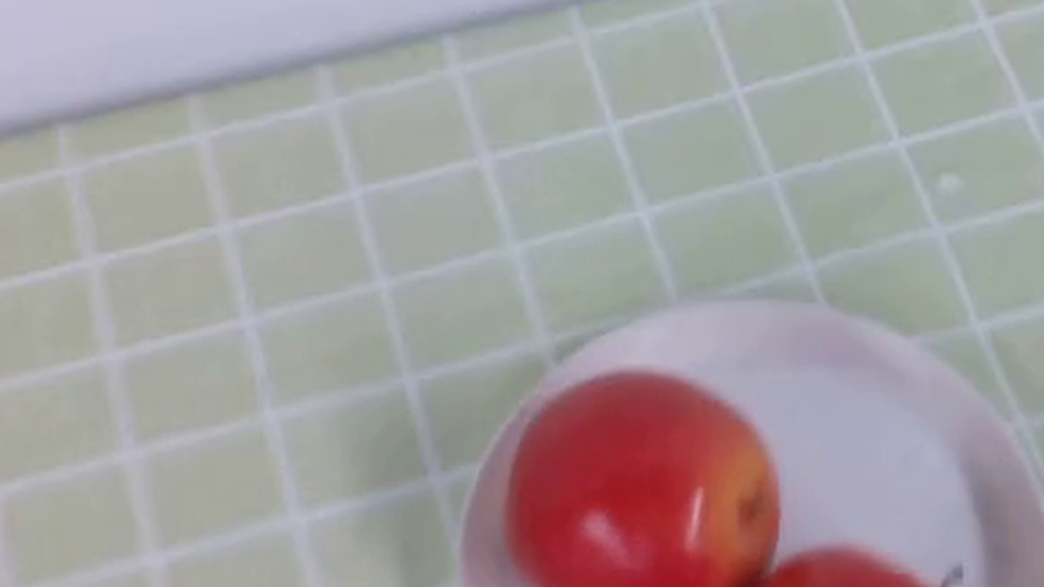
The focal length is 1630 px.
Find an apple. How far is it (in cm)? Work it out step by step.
Location: (645, 490)
Edges: (507, 503), (777, 503)
Span in the image = 777 - 507 = 270 px
Actual span ≈ 8.1 cm
Distance = focal length * actual span / span in the image = 1630 * 8.1 / 270 = 48.9 cm
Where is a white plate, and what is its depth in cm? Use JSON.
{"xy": [902, 466], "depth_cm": 54.2}
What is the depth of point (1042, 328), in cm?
56.2
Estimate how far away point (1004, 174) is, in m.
0.59
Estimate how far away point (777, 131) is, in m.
0.60
